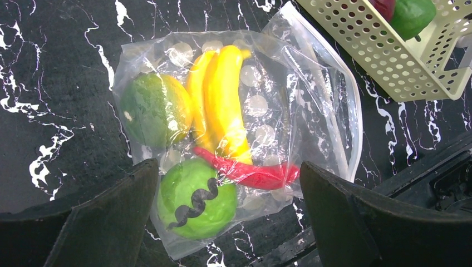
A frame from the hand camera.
After releasing the black squiggle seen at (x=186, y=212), which way in the camera image should the wrist move to get to the red chili seen at (x=261, y=177), right or left?
right
If the red chili seen at (x=261, y=177) were pushed straight toward the black squiggle, which way would it move from the camera's view, right or left?
left
If the items were listed from top to bottom as they appear in the image, would the black squiggle come after the yellow banana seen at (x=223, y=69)?
yes
